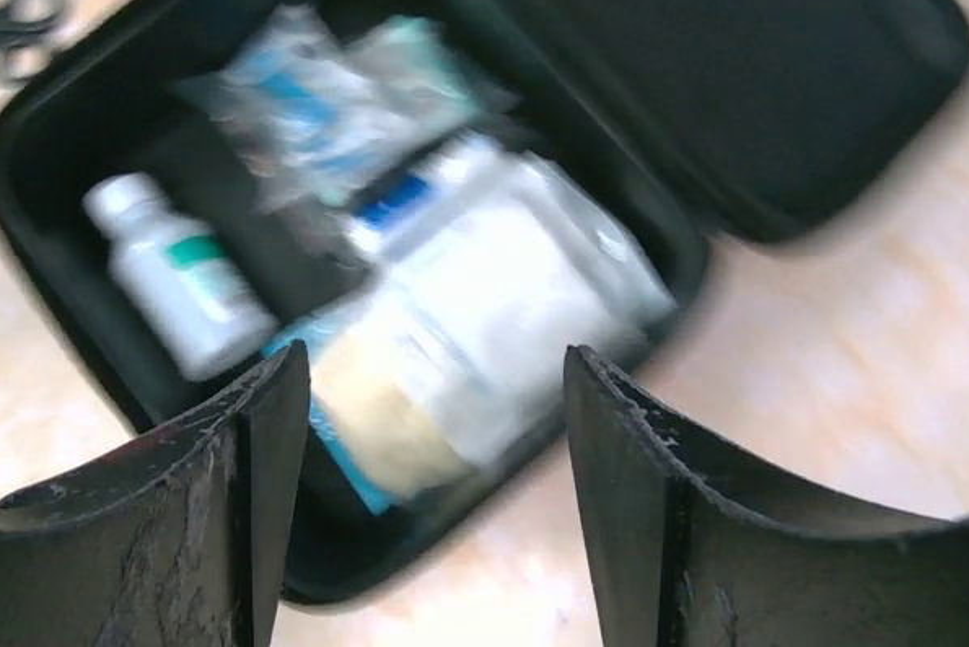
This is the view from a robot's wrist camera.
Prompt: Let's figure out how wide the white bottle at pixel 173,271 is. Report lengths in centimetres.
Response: ~4.6 cm

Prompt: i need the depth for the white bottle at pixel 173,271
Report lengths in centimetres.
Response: ~31.6 cm

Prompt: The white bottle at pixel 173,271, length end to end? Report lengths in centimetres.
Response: ~10.7 cm

